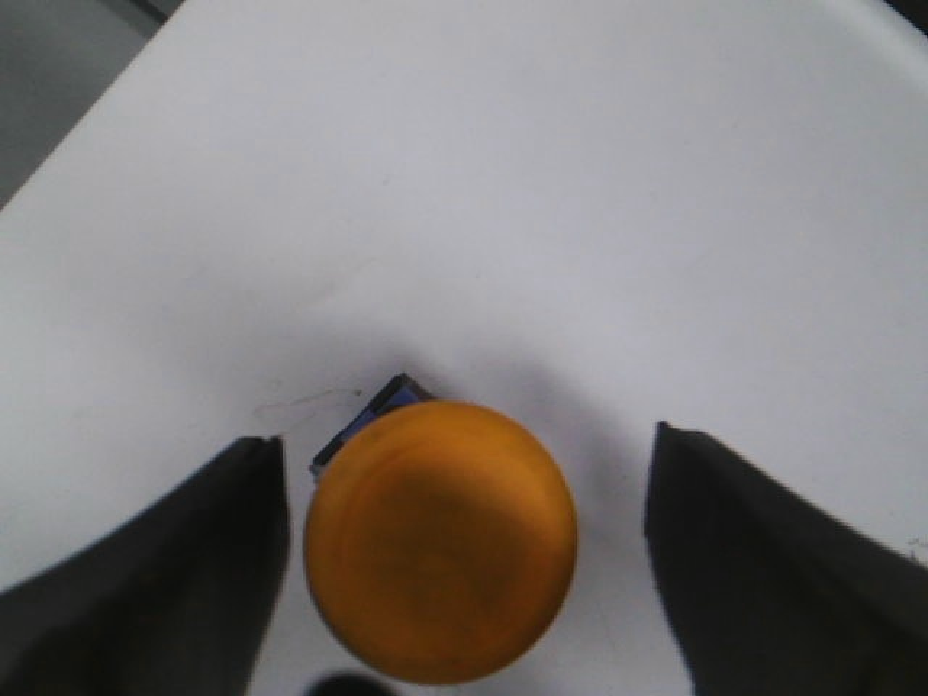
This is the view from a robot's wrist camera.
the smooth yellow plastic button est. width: 0.038 meters
